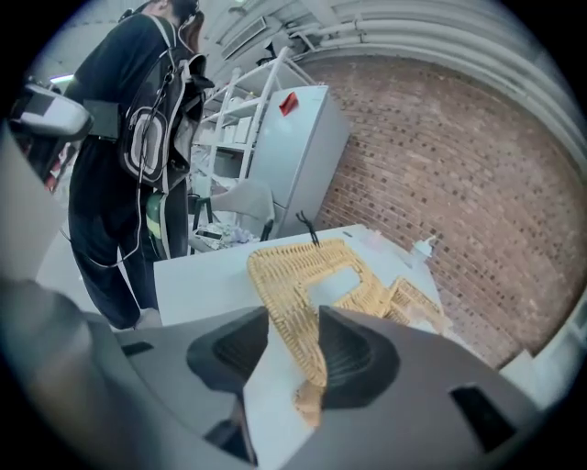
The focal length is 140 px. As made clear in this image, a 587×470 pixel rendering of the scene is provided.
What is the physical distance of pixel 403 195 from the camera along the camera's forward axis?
3.063ft

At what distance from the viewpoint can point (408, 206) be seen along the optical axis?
36.29 inches

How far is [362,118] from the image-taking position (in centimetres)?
98.4

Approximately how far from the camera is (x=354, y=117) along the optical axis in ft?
3.375

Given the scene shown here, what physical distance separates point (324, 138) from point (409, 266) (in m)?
0.979

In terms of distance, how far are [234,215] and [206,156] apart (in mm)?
1676

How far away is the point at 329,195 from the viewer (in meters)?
1.357

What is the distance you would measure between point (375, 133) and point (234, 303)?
1515 millimetres

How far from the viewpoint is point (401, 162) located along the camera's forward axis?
89.0 centimetres

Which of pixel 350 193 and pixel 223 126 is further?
pixel 223 126

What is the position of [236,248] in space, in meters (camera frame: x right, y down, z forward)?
(-0.140, 0.026, 0.318)

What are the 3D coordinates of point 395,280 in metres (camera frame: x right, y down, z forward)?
(0.219, 0.093, 0.254)

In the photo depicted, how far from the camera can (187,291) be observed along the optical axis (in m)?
0.184

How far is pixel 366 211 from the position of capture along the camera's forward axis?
45.44 inches

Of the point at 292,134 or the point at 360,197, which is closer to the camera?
the point at 292,134

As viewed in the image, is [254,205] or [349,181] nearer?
[254,205]

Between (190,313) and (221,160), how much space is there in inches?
76.93
